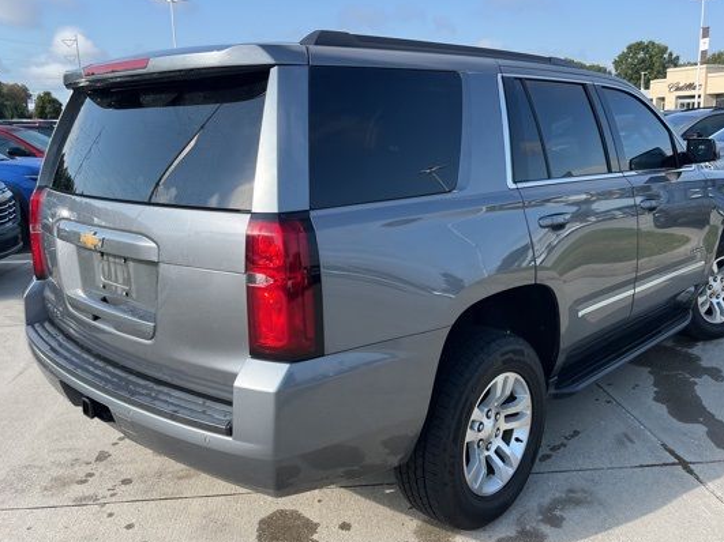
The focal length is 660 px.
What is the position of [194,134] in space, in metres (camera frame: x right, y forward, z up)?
(-0.59, 2.34, 0.48)

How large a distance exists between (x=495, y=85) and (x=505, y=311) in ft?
3.35

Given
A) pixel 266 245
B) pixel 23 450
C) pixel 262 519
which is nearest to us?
pixel 266 245

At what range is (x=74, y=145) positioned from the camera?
3.03 meters

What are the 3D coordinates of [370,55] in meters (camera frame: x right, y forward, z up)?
(0.03, 2.40, 0.79)

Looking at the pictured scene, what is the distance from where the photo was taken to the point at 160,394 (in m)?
2.40

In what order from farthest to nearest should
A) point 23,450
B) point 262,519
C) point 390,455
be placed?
point 23,450
point 262,519
point 390,455

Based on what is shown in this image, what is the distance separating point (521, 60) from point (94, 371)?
2372 millimetres

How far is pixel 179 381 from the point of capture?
2373 millimetres

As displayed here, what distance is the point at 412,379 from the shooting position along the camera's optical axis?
7.68 feet

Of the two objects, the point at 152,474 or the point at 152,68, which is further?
the point at 152,474

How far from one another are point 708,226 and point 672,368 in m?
0.98

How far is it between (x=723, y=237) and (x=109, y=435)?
4.34 meters

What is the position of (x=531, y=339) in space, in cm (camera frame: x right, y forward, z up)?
(83, 321, -34)

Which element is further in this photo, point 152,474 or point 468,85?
point 152,474

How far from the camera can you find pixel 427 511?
8.74ft

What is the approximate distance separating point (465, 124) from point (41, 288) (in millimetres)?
2186

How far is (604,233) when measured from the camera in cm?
327

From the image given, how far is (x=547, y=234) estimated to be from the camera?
9.46 ft

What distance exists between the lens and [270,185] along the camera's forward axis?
2048 millimetres

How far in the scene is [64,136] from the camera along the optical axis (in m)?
3.17

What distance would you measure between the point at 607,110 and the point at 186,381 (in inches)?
106

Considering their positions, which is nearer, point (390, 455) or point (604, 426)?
point (390, 455)
